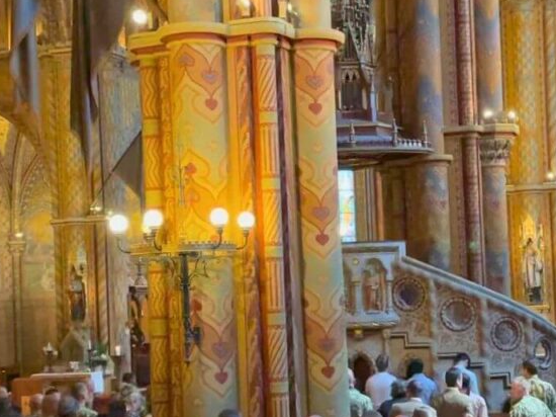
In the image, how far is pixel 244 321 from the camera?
11.1m

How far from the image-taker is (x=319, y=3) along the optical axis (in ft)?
38.8

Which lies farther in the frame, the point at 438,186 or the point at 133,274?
the point at 133,274

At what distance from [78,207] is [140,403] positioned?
57.8 ft

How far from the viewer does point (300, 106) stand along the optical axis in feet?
37.8

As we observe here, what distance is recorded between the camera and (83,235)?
3002cm

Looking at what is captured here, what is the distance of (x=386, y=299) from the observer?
1835 cm

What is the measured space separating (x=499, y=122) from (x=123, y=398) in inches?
469

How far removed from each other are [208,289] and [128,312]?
1972 centimetres

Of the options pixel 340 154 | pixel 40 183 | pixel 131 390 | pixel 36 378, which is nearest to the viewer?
pixel 131 390

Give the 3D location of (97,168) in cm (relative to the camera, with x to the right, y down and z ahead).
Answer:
(-420, -92, 2984)

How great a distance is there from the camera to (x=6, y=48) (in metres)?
34.1

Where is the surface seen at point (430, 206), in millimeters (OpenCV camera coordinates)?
(2531, -26, 21024)

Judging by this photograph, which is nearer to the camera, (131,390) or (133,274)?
(131,390)

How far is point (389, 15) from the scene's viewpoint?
21858 mm

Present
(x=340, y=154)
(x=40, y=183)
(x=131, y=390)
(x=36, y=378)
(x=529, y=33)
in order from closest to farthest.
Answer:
(x=131, y=390) → (x=340, y=154) → (x=36, y=378) → (x=529, y=33) → (x=40, y=183)

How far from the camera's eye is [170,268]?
36.1 ft

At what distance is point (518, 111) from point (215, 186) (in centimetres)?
1863

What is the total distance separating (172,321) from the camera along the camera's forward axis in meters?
11.1

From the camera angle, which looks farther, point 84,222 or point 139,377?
point 84,222

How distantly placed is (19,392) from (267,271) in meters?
12.4

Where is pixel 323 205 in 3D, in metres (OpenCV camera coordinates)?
(0.42, -0.02, 11.55)

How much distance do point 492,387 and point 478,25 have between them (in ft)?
22.7
